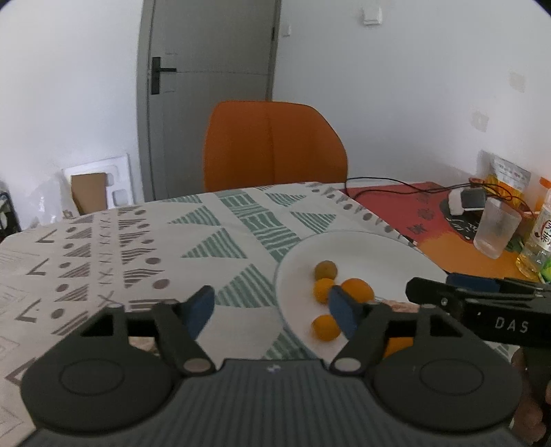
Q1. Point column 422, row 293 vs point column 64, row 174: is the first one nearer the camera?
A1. Yes

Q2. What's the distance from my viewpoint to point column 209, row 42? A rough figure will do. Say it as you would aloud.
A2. One hundred nineteen centimetres

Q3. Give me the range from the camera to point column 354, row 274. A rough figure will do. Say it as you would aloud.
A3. Twenty-eight centimetres

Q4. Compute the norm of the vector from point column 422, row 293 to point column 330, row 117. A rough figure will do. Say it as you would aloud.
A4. One hundred eighteen centimetres

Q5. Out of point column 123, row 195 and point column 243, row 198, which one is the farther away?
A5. Point column 123, row 195

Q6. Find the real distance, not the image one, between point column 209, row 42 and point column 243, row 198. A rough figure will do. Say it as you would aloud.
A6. One hundred thirty-four centimetres

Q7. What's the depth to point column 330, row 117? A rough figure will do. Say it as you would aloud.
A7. One hundred fifteen centimetres

